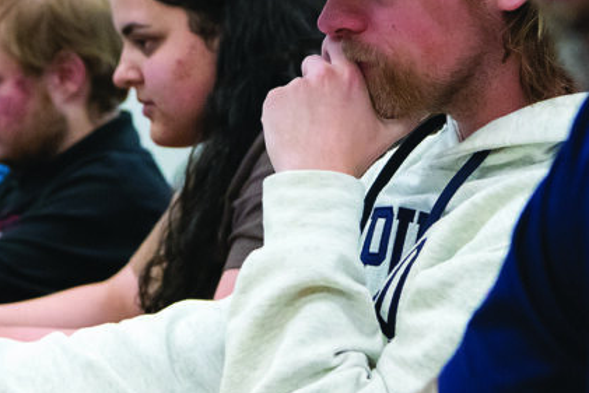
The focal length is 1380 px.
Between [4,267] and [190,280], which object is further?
[4,267]

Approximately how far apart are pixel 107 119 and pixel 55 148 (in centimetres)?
10

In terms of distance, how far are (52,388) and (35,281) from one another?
0.91 m

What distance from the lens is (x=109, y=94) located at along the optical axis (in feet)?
7.74

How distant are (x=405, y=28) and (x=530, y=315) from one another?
63 centimetres

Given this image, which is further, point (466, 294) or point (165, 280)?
point (165, 280)

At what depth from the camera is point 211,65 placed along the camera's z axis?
1920 mm

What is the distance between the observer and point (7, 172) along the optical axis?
8.89 ft

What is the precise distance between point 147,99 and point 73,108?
1.37 feet

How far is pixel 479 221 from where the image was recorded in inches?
47.1

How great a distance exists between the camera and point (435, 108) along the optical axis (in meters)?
1.34

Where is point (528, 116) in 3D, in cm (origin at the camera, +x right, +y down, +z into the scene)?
(21, -7, 125)

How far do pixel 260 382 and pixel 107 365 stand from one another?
0.23m

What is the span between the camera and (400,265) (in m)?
1.29

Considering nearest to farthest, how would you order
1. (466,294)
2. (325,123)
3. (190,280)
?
(466,294), (325,123), (190,280)

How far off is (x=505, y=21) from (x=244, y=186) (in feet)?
1.73

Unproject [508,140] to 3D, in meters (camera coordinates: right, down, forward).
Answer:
(0.19, -0.05, 1.25)

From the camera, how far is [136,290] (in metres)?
2.01

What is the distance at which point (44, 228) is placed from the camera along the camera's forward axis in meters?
2.23

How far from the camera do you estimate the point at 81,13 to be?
2.38m

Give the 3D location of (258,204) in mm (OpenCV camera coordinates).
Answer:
(-44, 10, 1683)

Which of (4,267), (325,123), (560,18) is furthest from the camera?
(4,267)

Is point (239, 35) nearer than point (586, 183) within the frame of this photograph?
No
